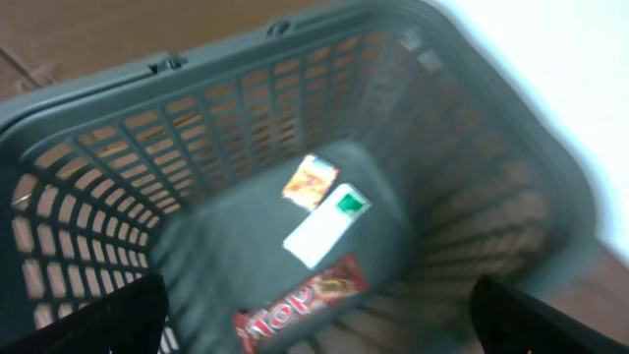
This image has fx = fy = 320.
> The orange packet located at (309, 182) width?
54 millimetres
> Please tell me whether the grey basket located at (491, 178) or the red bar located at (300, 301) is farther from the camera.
the red bar
